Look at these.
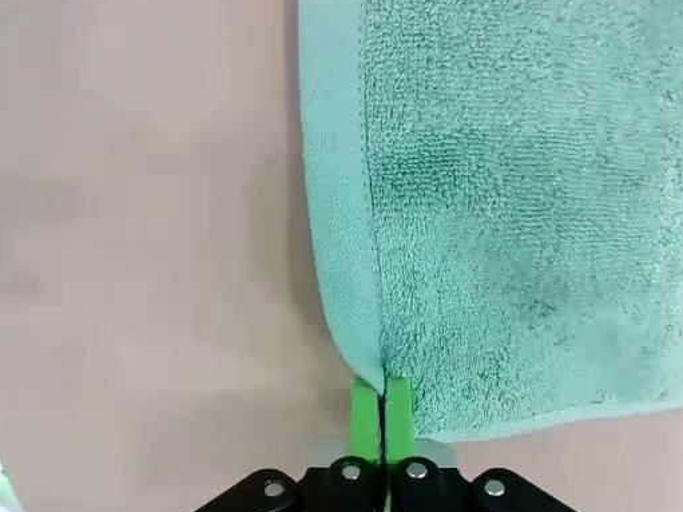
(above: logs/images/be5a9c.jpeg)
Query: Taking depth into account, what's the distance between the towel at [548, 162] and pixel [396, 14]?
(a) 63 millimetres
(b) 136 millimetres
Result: (a)
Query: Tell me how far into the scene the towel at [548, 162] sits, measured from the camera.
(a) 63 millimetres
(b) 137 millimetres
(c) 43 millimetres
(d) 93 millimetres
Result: (b)
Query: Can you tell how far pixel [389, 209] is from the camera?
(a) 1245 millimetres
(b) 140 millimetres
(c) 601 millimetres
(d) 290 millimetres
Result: (b)
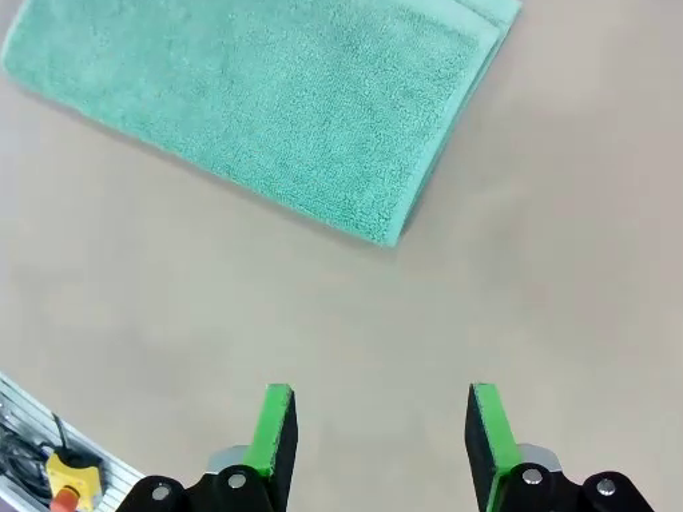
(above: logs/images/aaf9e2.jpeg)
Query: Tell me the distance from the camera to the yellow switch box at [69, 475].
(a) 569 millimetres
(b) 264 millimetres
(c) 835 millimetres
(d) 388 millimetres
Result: (a)
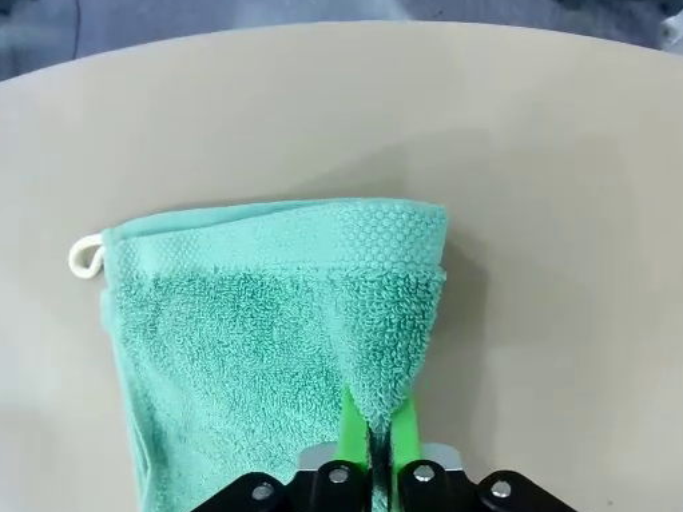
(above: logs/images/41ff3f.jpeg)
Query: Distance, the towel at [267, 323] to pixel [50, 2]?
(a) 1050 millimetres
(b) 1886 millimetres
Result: (b)
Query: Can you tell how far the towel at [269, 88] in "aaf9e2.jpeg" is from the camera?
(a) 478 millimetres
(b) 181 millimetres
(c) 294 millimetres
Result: (c)
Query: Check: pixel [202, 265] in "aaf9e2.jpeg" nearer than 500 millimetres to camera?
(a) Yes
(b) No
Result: (a)
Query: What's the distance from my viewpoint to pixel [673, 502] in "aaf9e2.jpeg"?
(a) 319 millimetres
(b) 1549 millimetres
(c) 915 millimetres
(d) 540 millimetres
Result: (a)
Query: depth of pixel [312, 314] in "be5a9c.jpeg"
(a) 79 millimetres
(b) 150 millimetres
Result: (b)
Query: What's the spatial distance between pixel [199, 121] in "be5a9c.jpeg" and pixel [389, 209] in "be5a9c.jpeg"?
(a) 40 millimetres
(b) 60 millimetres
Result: (b)
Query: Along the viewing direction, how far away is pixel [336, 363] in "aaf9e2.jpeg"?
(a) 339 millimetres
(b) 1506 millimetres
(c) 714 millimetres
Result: (a)
